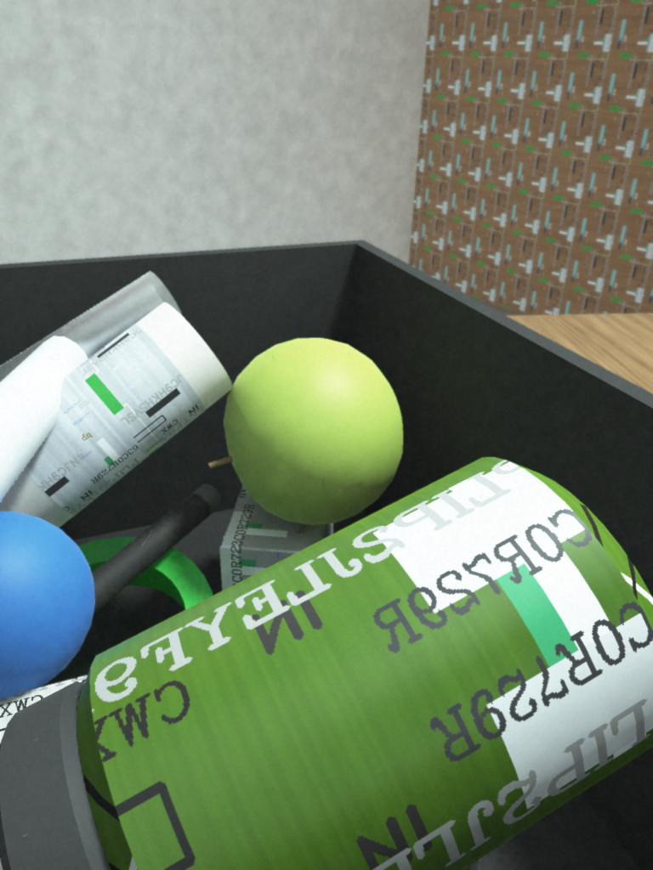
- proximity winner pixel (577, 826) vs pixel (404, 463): pixel (577, 826)
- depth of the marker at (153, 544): 12.2 inches
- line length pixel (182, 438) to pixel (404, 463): 5.3 inches
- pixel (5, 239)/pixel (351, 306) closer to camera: pixel (351, 306)
